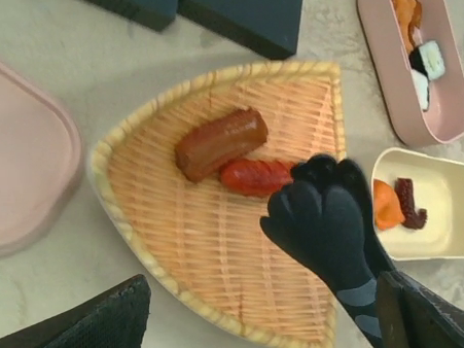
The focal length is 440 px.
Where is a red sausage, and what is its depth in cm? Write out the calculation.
Position in the image: (255, 178)
Edge pixels: (255, 196), (257, 160)
Size in the image = √((257 - 255)² + (196 - 160)²) = 36 px
True size ≈ 2.6 cm
Distance = focal length × true size / size in the image = 440 × 2.6 / 36 = 31.8 cm
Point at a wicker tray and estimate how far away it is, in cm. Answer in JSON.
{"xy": [188, 224], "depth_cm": 29.9}
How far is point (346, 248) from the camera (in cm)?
19.9
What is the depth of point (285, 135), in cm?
35.9
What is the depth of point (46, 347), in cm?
8.2
